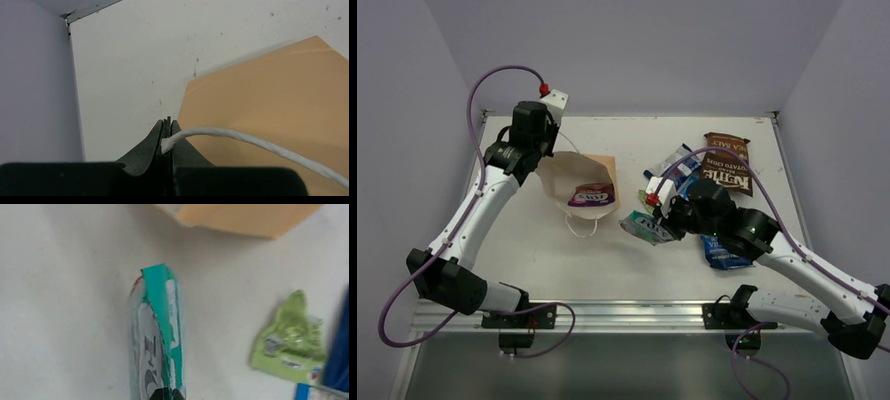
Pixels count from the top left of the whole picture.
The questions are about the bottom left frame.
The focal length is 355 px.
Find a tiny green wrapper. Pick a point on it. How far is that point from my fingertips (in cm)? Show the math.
Where the fingertips would meet: at (168, 387), depth ≈ 14.9 cm
Tiny green wrapper: at (290, 339), depth ≈ 38.8 cm
Ahead = object depth − fingertip depth = 38.8 − 14.9 = 23.9 cm
Right of the fingertips ≈ 13.2 cm
Down from the fingertips ≈ -2.4 cm
Distance = √(ahead² + right² + down²) = √(23.9² + 13.2² + (-2.4)²) = 27.4 cm
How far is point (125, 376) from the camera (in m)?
0.375
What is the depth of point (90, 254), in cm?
38.8
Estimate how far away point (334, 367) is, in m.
0.386
